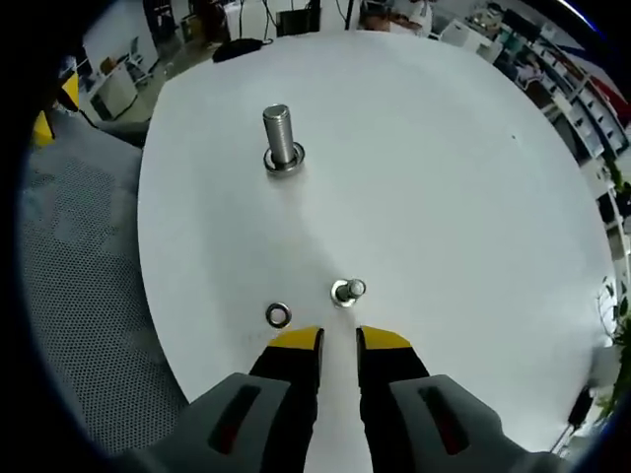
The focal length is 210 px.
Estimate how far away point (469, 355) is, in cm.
14.0
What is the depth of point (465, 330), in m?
0.148
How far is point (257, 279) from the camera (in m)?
0.154
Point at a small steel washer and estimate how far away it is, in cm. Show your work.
Location: (277, 305)
Opposite edges: (269, 305), (287, 324)
Size in pixels = √((287 - 269)² + (324 - 305)²) = 26 px
True size ≈ 1.9 cm
Depth = focal length × true size / size in pixels = 210 × 1.9 / 26 = 15.3 cm
